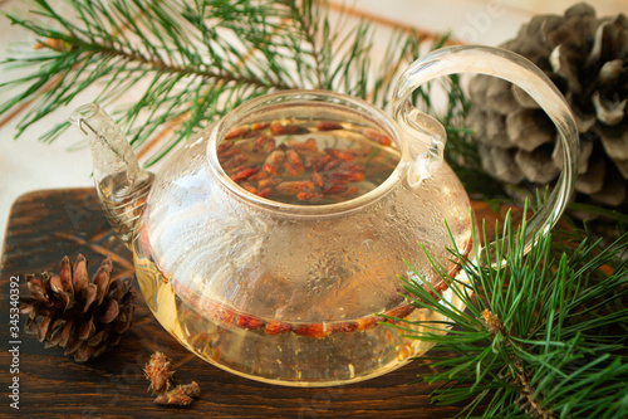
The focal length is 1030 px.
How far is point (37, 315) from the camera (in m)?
0.408
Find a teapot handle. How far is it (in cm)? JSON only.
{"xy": [508, 73], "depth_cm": 37.6}
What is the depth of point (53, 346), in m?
0.413
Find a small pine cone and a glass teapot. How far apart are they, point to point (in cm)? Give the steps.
Small pine cone: at (79, 308), depth ≈ 41.6 cm
Glass teapot: at (308, 224), depth ≈ 37.9 cm
Gap in the image plane ≈ 9.9 cm
Depth gap = 41.6 - 37.9 = 3.7 cm
Straight-line distance = √(gap in the image plane² + depth gap²) = √(9.9² + 3.7²) = 10.6 cm
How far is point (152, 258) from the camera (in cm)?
40.6
